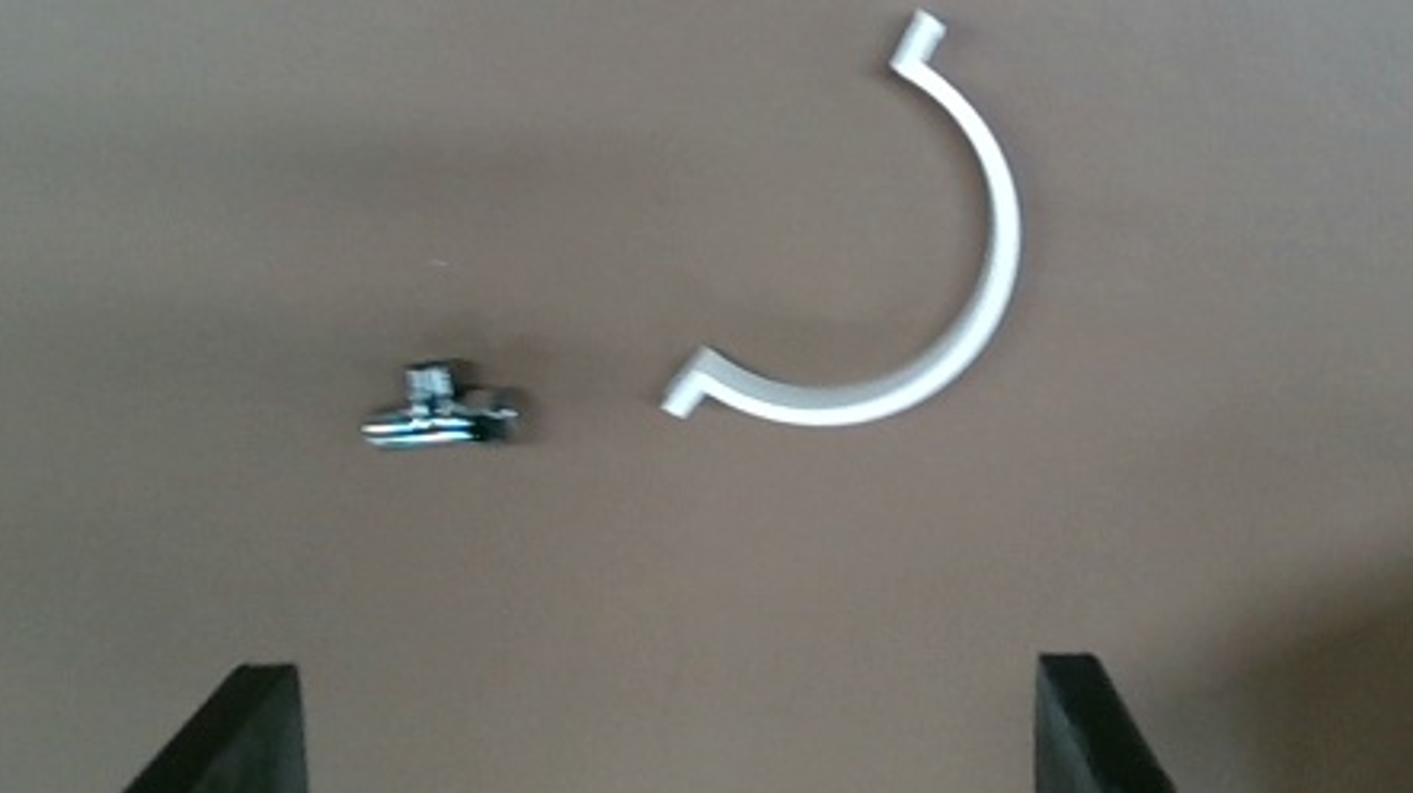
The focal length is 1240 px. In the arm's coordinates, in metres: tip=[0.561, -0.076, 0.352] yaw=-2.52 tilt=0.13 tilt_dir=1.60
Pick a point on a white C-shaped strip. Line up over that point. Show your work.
White C-shaped strip: at (720, 378)
Where the gripper would land: (793, 198)
Offset right in the picture: about -0.030 m
Offset up in the picture: about -0.073 m
Picture right, in the arm's axes = (cos(yaw), sin(yaw)) = (cos(-2.52), sin(-2.52)) = (-0.813, -0.582)
Picture up, in the arm's axes = (-sin(yaw), cos(yaw)) = (0.582, -0.813)
Move = offset right * picture right + offset up * picture up = -0.030 * (-0.813, -0.582) + (-0.073) * (0.582, -0.813) = (-0.018, 0.077) m
Goal = tip + move = (0.561, -0.076) + (-0.018, 0.077) = (0.543, 0.001) m
Length of the move = sqrt((-0.018)^2 + 0.077^2) = 0.079 m
Lined up already (within 0.02 m)? 0.079 >= 0.02, so no
